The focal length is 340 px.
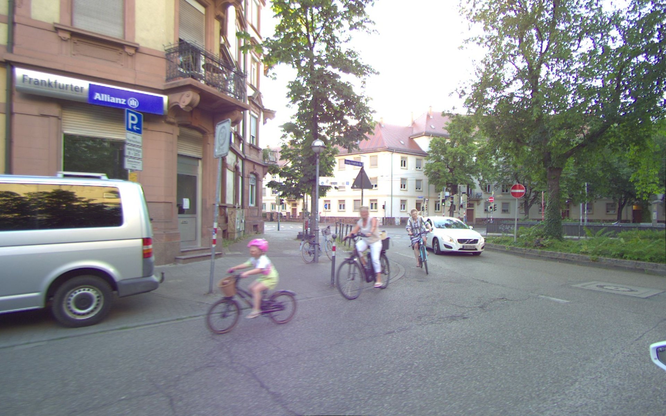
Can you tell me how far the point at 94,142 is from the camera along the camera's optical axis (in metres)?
12.3

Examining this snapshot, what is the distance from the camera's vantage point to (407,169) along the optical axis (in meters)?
50.2

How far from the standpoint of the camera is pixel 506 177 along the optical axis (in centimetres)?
5567

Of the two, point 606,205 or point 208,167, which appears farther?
point 606,205

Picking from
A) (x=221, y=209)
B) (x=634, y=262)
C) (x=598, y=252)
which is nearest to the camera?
(x=634, y=262)

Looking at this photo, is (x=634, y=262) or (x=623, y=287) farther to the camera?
(x=634, y=262)

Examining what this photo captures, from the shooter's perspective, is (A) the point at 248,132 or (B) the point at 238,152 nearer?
(B) the point at 238,152

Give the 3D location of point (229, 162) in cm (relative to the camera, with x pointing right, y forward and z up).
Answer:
(-546, 1764, 237)

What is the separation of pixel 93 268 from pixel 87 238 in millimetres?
464

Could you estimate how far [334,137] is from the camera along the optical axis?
34.8ft

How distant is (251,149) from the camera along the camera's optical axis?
22021 millimetres

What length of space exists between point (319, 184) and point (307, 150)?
126 cm

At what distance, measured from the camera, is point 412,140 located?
5295 centimetres

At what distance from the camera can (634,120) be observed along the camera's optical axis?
14302 millimetres

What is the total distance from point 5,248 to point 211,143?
134 inches

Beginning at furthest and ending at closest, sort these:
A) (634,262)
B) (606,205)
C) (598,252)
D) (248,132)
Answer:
(606,205) > (248,132) > (598,252) > (634,262)

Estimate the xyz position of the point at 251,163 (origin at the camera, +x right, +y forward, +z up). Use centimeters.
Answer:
(-537, 2181, 292)

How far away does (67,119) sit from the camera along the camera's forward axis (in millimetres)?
8181

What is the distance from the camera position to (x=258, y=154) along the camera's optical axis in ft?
75.5

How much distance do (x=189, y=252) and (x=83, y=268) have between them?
509 centimetres

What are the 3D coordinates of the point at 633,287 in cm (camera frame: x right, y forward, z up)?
(614, 703, -152)

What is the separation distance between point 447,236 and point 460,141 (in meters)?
40.3

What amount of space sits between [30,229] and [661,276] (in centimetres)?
1297
